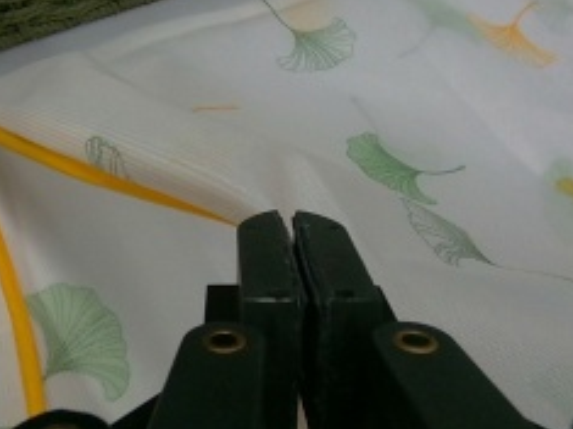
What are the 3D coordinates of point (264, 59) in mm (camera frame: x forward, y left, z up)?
(286, 12, 83)

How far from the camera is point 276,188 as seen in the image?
0.235 m

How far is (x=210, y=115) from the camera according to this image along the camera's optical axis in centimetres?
26.1

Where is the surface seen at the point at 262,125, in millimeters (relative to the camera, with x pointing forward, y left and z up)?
(262, 13, 44)

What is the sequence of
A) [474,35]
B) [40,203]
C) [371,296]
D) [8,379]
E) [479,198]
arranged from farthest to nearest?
[474,35] > [479,198] > [40,203] > [8,379] > [371,296]

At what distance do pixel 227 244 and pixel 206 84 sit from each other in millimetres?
95

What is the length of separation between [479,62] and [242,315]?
279mm

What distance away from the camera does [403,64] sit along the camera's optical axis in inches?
11.86

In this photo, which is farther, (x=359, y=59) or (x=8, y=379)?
(x=359, y=59)

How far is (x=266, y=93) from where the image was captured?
0.274 m

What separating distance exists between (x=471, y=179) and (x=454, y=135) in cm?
2.7

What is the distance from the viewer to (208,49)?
0.929ft

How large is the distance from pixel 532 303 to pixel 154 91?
20.0cm

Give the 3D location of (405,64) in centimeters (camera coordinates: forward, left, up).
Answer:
(30.2, -6.5, 8.3)

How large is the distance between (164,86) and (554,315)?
209 millimetres

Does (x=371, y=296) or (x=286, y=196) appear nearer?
(x=371, y=296)

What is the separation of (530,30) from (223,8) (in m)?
0.186

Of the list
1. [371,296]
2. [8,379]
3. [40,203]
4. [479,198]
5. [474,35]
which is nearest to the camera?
[371,296]

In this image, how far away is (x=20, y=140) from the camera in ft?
0.725

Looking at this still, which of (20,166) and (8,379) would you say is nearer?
(8,379)

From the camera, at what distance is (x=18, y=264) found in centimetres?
20.5

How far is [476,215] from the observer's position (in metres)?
0.256

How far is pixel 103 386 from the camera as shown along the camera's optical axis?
187 mm
